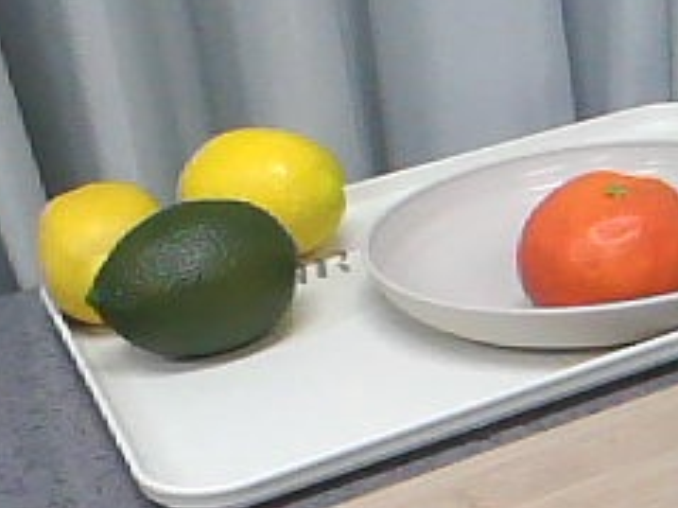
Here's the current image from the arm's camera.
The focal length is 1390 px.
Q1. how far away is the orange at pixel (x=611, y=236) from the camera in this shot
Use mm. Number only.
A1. 510

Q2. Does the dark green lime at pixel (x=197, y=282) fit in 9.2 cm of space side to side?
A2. Yep

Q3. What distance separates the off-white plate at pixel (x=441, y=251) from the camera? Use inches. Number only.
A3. 25.6

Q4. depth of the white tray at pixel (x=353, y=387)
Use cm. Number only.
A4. 54.1

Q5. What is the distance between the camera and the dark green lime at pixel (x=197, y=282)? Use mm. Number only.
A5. 552

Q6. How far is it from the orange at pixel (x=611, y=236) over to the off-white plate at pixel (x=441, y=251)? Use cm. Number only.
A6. 15.1

